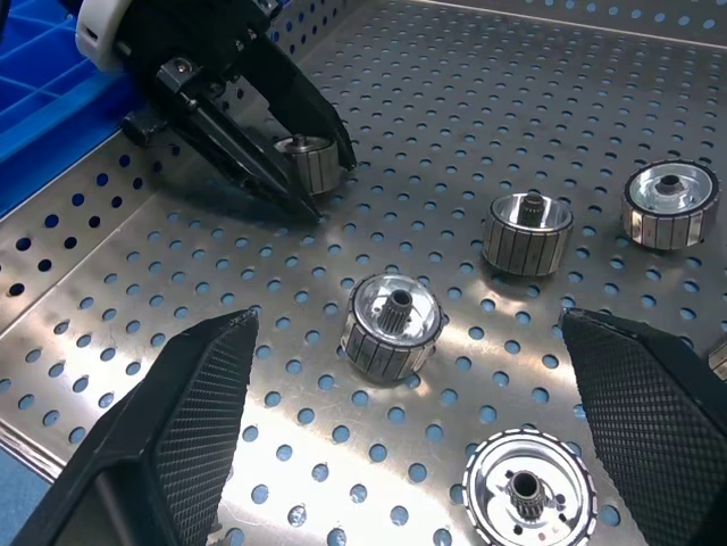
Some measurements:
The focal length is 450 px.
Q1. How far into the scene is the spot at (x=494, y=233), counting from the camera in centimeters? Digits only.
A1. 20.7

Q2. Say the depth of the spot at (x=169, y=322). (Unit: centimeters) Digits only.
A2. 21.3

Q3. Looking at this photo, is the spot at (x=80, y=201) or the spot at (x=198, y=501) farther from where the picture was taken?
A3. spot at (x=80, y=201)

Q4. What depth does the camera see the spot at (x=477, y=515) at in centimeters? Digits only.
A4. 14.2

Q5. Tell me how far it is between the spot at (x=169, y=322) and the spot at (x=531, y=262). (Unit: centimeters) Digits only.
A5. 17.0

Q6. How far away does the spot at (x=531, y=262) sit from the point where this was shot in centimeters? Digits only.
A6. 20.4

